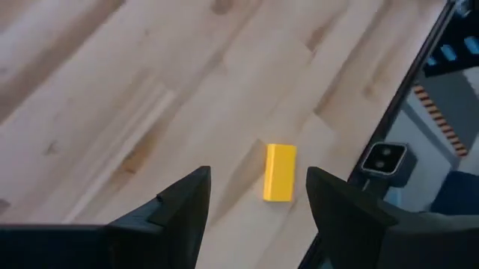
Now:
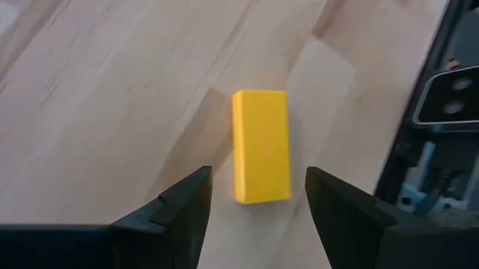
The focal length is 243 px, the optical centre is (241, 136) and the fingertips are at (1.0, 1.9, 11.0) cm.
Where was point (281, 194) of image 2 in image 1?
[288, 198]
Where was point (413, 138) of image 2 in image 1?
[359, 177]
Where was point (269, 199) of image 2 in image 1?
[281, 199]
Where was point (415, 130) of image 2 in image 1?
[360, 172]
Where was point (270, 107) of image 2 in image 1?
[286, 153]
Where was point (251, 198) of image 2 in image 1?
[275, 199]
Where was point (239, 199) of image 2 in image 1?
[266, 198]
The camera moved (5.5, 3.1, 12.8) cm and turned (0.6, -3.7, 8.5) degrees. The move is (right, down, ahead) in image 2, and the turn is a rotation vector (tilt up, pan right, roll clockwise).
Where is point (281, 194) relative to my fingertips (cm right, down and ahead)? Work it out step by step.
Same point in image 1: (288, 198)
Lens distortion: small
With the camera's turn undone = (288, 198) rotated by (-0.6, 3.7, -8.5) degrees = (314, 193)
Parallax in x = 314 − 281 = 33 px
Pixels from centre = 314 − 241 = 73 px
Depth = (focal length × move right − pixels from centre × move ahead) ÷ parallax = (243 × 5.5 − 73 × 12.8) ÷ 33 = (1336.5 − 934.4) ÷ 33 = 402.1 ÷ 33 = 12.2 cm
Right of the camera = (x − centre x) × depth ÷ focal length = (281 − 241) × 12.2 ÷ 243 = 2.0 cm
Down from the camera = (y − centre y) × depth ÷ focal length = (194 − 136) × 12.2 ÷ 243 = 2.9 cm
From the fingertips = (right, down, depth) − fingertips = (2.0, 2.9, 12.2) − (1.0, 1.9, 11.0) = (1.0, 1.0, 1.2) cm
Is that point where the fingertips would close? maybe
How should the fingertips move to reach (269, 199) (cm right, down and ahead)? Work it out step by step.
Same point in image 1: (281, 199)
Lens distortion: small
With the camera's turn undone = (281, 199) rotated by (-0.6, 3.7, -8.5) degrees = (307, 195)
Parallax in x = 307 − 269 = 38 px
Pixels from centre = 307 − 241 = 66 px
Depth = (focal length × move right − pixels from centre × move ahead) ÷ parallax = (243 × 5.5 − 66 × 12.8) ÷ 38 = (1336.5 − 844.8) ÷ 38 = 491.7 ÷ 38 = 12.9 cm
Right of the camera = (x − centre x) × depth ÷ focal length = (269 − 241) × 12.9 ÷ 243 = 1.5 cm
Down from the camera = (y − centre y) × depth ÷ focal length = (199 − 136) × 12.9 ÷ 243 = 3.3 cm
From the fingertips = (right, down, depth) − fingertips = (1.5, 3.3, 12.9) − (1.0, 1.9, 11.0) = (0.5, 1.4, 1.9) cm
Is that point where the fingertips would close? no
